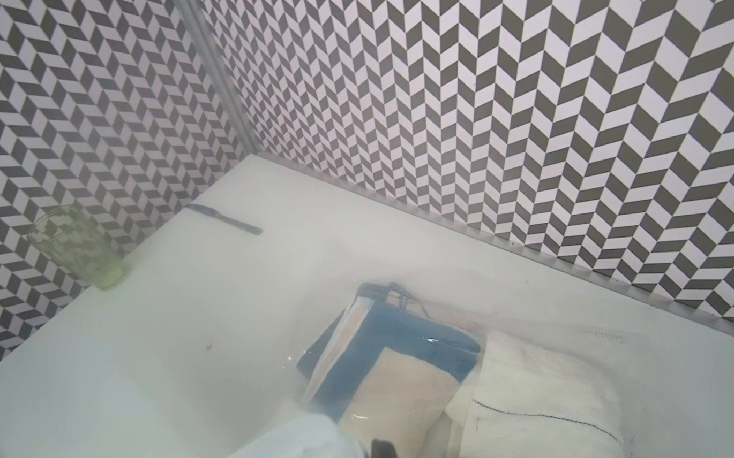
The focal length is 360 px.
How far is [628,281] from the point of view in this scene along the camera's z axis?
1.619 feet

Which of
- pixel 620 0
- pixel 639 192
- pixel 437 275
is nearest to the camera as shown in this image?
pixel 620 0

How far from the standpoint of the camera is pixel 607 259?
0.490 meters

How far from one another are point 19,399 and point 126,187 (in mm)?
366

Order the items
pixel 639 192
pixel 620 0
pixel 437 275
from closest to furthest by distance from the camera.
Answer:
1. pixel 620 0
2. pixel 639 192
3. pixel 437 275

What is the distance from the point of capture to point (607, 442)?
1.186 ft

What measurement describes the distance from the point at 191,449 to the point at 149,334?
0.204 m

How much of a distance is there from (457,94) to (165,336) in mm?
534

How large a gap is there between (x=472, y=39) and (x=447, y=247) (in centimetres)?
27.7

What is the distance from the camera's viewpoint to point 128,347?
1.739 feet

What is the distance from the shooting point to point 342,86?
56.2 cm

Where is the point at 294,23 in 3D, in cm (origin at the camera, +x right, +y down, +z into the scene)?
(-11.0, -28.3, 53.9)

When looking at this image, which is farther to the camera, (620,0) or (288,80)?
(288,80)

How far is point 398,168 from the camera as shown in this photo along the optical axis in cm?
60.3

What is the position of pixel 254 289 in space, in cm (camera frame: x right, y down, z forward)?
(-18.7, 9.4, 57.4)

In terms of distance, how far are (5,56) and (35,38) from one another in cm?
4.6

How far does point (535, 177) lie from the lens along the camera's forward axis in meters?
0.471

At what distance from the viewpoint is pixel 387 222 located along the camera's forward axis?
24.90 inches

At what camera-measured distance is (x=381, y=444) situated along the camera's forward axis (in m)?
0.087

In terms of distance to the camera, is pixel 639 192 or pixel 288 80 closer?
pixel 639 192

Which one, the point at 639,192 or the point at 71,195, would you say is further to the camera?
the point at 71,195

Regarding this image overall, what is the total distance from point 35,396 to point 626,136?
0.838 meters

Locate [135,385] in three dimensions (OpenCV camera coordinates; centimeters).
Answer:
(-33.7, 21.3, 48.5)
